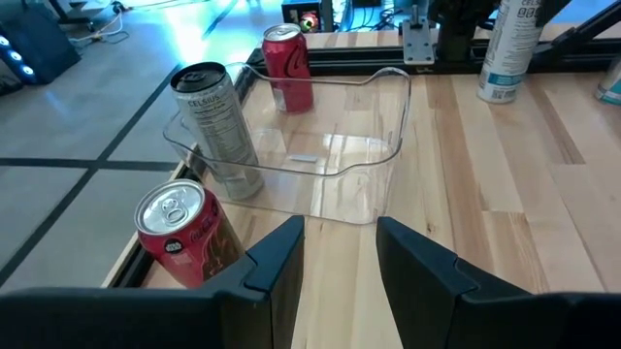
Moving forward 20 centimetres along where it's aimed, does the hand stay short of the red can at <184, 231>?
Nope.
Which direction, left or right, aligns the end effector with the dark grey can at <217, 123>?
left
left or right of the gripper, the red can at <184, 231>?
left
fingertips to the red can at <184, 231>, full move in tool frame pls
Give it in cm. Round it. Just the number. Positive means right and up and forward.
(-10, -6, 10)
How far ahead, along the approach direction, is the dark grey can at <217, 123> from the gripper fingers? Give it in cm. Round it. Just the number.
22
